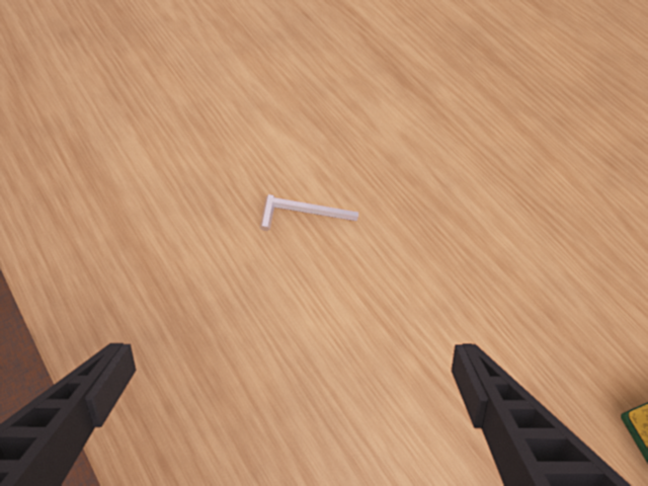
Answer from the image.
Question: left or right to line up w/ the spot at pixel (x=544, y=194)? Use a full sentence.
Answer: In this image, the spot at pixel (x=544, y=194) sits on the gripper's right.

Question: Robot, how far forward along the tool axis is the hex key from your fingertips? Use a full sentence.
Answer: Only counting the approach direction, the hex key is forward of the fingertip plane by 17.9 cm.

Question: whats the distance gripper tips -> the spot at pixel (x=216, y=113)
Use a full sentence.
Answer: The separation between the fingertips and the spot at pixel (x=216, y=113) measures 25.9 cm.

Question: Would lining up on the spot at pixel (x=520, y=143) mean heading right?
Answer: yes

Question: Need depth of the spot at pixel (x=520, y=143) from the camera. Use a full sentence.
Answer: The camera sees the spot at pixel (x=520, y=143) at a depth of 37.7 cm.

